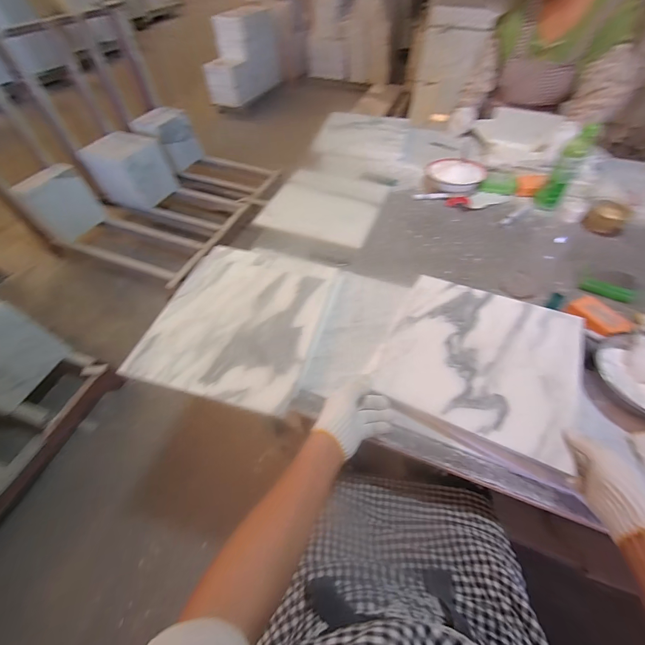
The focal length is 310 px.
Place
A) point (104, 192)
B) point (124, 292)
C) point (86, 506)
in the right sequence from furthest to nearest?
point (104, 192)
point (124, 292)
point (86, 506)

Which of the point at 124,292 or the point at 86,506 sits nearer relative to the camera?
the point at 86,506

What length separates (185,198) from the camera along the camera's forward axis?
80.09 inches

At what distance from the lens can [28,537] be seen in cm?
110.6

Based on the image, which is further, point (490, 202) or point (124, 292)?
point (124, 292)

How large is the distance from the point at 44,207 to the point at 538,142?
218.1 cm

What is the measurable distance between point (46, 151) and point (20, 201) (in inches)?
12.34

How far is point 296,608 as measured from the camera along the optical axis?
385 millimetres

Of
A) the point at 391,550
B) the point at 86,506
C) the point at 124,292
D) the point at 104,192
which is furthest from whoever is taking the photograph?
the point at 104,192

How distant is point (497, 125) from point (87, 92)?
2.111 metres

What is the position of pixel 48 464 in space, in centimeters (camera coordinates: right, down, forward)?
(-101.3, 52.4, 113.3)

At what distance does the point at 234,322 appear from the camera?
0.583 m

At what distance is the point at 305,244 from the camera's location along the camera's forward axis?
769 millimetres

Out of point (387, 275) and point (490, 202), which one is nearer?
point (387, 275)

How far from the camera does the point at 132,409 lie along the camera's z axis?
122.4 cm

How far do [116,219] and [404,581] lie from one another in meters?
2.171

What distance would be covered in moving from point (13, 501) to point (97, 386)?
1.407ft

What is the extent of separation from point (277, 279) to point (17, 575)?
56.51 inches

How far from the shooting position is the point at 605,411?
0.500m

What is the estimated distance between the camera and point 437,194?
88.2cm

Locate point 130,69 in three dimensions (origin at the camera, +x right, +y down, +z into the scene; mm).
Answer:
(-1218, -1603, 1941)

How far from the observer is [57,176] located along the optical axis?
1.603 metres

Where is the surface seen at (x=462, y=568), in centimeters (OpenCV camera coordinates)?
(20.0, 35.3, 44.0)
